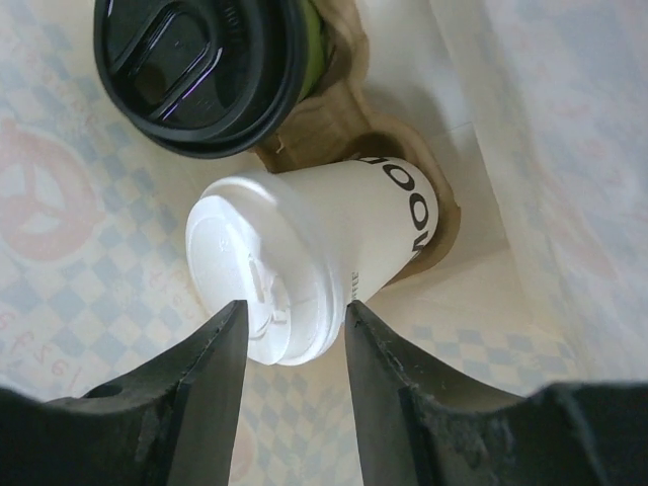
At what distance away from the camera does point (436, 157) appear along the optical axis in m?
0.287

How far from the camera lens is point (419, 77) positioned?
0.270 metres

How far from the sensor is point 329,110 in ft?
0.794

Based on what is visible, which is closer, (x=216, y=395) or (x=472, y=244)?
(x=216, y=395)

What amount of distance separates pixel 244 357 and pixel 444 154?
0.204 metres

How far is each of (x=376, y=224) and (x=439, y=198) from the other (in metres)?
0.077

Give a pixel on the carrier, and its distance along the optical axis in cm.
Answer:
(348, 101), 24.2 cm

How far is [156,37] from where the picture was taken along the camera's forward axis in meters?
0.171

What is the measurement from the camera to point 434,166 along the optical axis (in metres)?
0.253

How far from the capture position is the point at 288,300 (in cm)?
15.8

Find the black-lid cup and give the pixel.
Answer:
(198, 66)

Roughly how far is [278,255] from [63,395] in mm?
108

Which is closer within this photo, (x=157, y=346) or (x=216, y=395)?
(x=216, y=395)

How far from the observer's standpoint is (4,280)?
16.2cm

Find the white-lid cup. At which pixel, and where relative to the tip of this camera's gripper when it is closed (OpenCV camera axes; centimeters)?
(269, 263), offset (-1.0, -1.3, 0.7)

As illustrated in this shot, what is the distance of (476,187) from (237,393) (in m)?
0.222

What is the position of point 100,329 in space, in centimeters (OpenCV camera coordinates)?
(-10.0, 3.9, 19.0)

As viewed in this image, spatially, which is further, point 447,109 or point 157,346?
point 447,109

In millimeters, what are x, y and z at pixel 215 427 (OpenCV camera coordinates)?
(-23, 38, 89)

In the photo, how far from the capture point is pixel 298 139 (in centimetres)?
24.7
